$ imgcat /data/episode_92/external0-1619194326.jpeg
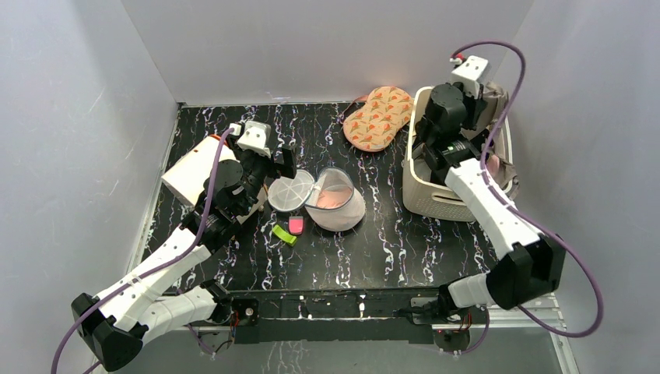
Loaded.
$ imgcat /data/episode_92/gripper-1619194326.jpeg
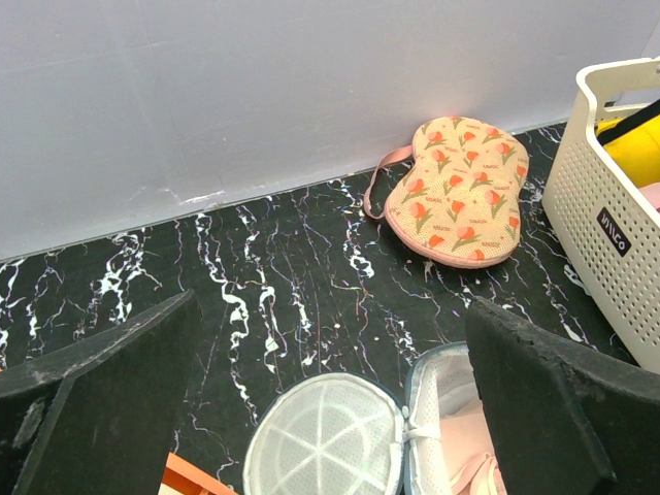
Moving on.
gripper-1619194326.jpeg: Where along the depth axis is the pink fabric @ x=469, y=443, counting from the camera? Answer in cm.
40.8 cm.
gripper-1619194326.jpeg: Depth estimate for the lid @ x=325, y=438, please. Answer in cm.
39.9 cm.
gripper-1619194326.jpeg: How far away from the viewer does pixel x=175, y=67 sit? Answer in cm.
55.0 cm.
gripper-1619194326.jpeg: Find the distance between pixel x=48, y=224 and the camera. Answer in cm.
63.2 cm.
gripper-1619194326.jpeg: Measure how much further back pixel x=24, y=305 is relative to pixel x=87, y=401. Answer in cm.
48.1 cm.
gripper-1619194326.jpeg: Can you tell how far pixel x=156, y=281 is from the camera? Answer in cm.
58.5 cm.
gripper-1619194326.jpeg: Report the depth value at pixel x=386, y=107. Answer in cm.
68.6 cm.
